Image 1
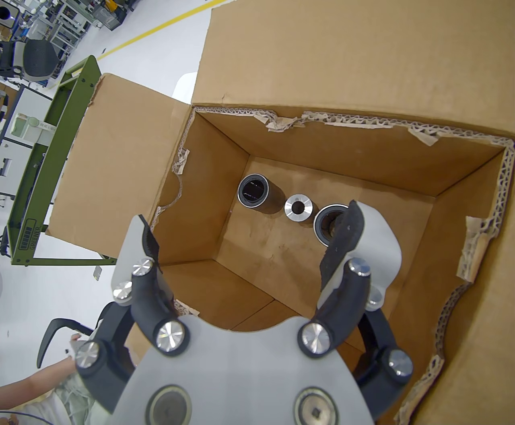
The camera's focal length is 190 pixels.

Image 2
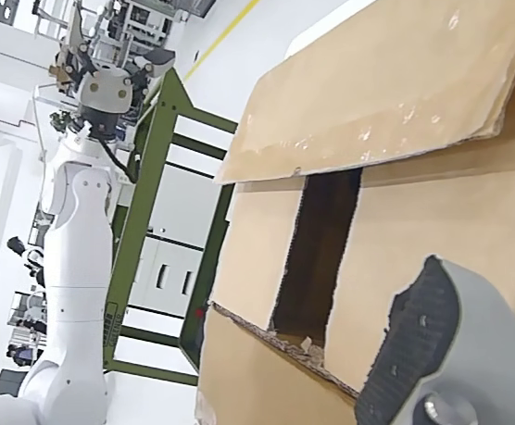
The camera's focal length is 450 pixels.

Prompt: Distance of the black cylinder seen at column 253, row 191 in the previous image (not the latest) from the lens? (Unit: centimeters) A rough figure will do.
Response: 30

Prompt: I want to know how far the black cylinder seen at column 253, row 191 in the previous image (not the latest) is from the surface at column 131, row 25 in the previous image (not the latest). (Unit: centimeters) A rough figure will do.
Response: 396

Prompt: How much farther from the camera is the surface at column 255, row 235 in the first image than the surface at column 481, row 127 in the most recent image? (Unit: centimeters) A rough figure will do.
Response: 15

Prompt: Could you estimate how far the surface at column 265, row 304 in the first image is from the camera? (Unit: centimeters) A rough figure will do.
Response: 27

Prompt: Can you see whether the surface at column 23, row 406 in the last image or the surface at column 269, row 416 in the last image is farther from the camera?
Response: surface at column 23, row 406 in the last image

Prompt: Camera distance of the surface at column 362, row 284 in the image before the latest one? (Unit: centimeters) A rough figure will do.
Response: 7

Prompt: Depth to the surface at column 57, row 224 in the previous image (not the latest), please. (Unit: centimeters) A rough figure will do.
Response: 23

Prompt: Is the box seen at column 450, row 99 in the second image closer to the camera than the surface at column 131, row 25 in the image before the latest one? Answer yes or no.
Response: yes

